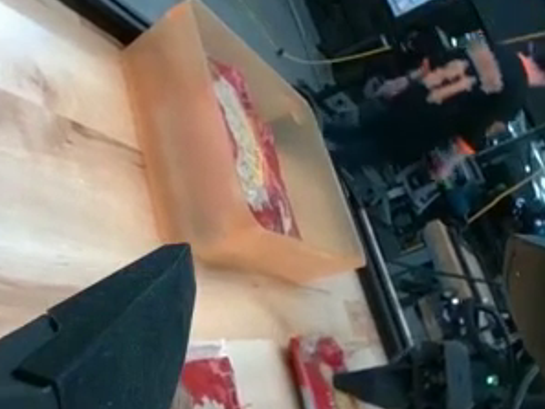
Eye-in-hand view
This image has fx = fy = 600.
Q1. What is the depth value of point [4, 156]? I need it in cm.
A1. Roughly 30.0 cm.

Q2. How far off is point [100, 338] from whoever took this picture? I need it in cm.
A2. Roughly 7.1 cm.

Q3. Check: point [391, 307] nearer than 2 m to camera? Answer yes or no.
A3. Yes.

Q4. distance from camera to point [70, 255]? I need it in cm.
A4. Roughly 31.8 cm.

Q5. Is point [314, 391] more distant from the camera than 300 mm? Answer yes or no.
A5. Yes.

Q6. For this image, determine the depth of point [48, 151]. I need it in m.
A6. Roughly 0.333 m.

